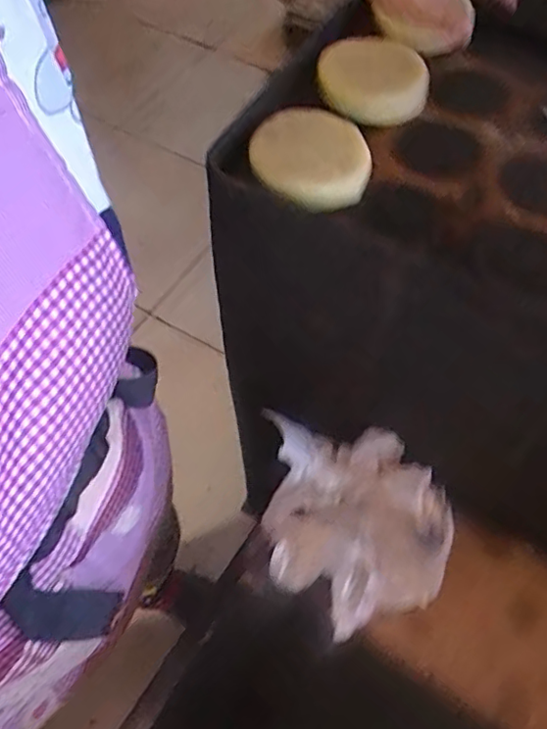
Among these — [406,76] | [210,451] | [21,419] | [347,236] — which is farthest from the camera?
[210,451]

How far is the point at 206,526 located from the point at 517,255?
1102mm

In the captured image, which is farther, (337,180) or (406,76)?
(406,76)

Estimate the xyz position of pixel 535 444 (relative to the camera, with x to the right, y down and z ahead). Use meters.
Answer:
(0.247, 0.075, 0.537)

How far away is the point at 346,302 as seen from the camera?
481 mm

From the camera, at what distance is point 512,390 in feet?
1.625

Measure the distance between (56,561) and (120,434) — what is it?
0.091 meters

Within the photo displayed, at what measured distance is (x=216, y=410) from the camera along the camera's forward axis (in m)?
1.362

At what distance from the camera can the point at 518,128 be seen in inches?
19.81

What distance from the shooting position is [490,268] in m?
0.413

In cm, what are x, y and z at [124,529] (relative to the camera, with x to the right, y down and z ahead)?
(-10.4, 11.5, 39.6)

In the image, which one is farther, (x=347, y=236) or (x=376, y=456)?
(x=376, y=456)

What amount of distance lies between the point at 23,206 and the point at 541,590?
57.4cm

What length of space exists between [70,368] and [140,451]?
163 millimetres

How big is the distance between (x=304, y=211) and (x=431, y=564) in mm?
347

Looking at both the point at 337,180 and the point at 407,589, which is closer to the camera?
the point at 337,180

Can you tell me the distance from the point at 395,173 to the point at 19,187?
1.082 ft

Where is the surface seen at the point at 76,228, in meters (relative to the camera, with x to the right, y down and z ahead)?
(-0.088, -0.061, 0.255)

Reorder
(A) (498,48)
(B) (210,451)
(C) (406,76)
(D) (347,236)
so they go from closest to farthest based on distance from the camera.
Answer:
(D) (347,236) → (C) (406,76) → (A) (498,48) → (B) (210,451)

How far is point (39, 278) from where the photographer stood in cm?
23.8

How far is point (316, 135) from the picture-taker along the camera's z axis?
45.4 cm

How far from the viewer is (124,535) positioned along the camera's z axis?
40.0 centimetres

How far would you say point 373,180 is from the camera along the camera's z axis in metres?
0.473
